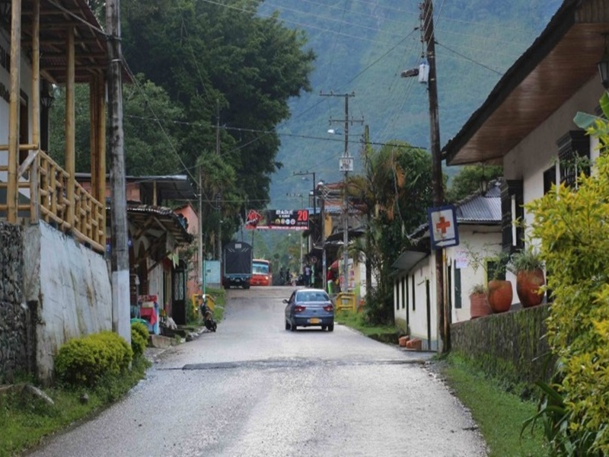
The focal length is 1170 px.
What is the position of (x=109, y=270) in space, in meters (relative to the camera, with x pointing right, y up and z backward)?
(-4.46, -0.95, -26.70)

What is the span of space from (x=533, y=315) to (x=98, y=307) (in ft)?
33.5

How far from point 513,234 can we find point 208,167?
42423 mm

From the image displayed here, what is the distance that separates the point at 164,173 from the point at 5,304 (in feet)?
138

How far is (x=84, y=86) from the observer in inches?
2260

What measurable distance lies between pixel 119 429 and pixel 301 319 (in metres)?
29.5

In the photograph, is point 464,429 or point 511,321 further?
point 511,321

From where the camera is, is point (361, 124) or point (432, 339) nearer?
point (432, 339)

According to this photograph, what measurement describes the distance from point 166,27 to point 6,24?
46.2 metres

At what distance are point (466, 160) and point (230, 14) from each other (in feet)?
154

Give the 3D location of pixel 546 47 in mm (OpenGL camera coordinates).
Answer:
(3062, 2291, -14871)

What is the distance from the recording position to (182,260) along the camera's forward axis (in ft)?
171

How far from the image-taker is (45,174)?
745 inches

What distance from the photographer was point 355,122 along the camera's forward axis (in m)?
67.4

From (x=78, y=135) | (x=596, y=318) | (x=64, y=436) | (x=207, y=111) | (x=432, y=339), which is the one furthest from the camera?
(x=207, y=111)

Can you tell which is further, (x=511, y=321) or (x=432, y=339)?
(x=432, y=339)

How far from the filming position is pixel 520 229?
2386 cm

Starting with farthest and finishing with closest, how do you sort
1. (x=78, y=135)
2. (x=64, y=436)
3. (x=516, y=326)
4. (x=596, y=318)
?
(x=78, y=135)
(x=516, y=326)
(x=64, y=436)
(x=596, y=318)

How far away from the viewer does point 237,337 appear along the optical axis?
125ft

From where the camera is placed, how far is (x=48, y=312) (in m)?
17.9

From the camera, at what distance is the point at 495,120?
806 inches

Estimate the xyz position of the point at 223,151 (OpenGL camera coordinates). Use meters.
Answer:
(-4.84, 4.61, -69.89)

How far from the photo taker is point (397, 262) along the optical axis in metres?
43.3
